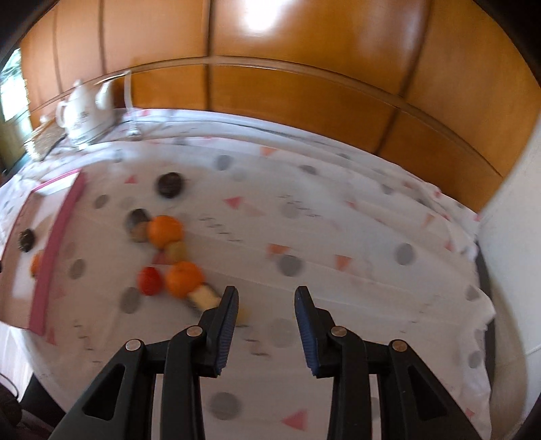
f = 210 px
Prompt: Quick one: depth of point x=396, y=309, in m? Leave out the unit.
Response: 0.215

Prompt: Quick one: depth of point x=383, y=90, in m? Leave out the unit.
Response: 0.267

Prompt: Quick one: depth of point x=248, y=290, in m? Leave out the unit.
Response: 0.217

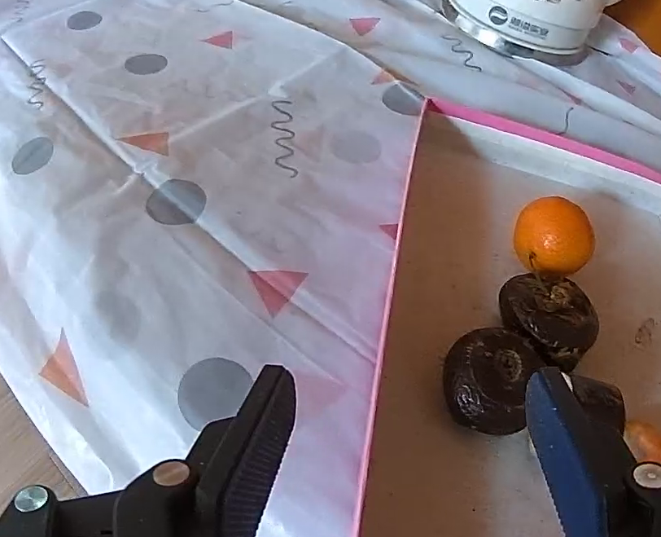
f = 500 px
Prompt: Quick one: depth of point x=513, y=261, in m? Leave out the unit.
Response: 0.244

Prompt: Quick one: depth of point x=91, y=243, in m? Leave out the unit.
Response: 0.218

Prompt: Quick one: depth of point x=474, y=411, in m? Leave out the unit.
Response: 0.171

